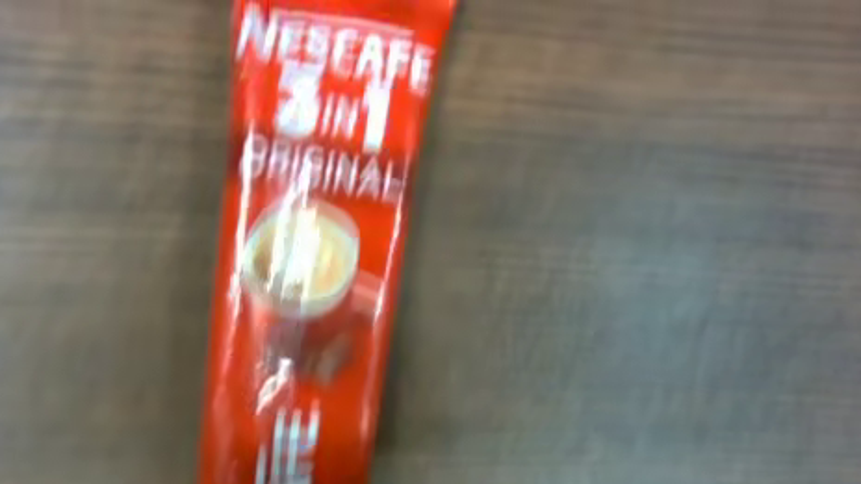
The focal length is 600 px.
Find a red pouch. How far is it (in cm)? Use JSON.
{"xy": [336, 56], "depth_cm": 9.2}
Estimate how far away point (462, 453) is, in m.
0.117
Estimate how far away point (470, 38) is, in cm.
10.3
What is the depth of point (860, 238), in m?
0.123
